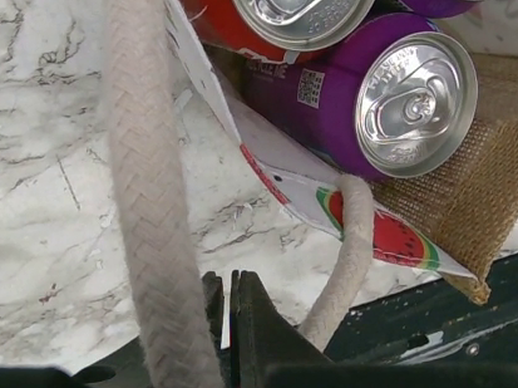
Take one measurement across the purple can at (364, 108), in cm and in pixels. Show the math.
True size ≈ 7.6 cm
Edge pixels: (289, 135), (474, 69)
Apparent size = sqrt((474 - 289)^2 + (135 - 69)^2) = 196 px
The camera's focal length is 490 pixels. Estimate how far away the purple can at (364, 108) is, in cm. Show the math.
Distance = focal length * true size / apparent size = 490 * 7.6 / 196 = 19.0 cm
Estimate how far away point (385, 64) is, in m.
0.17
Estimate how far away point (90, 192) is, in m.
0.27
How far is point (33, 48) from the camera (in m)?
0.23
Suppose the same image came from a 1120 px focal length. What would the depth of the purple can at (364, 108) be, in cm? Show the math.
Distance = focal length * true size / apparent size = 1120 * 7.6 / 196 = 43.4 cm
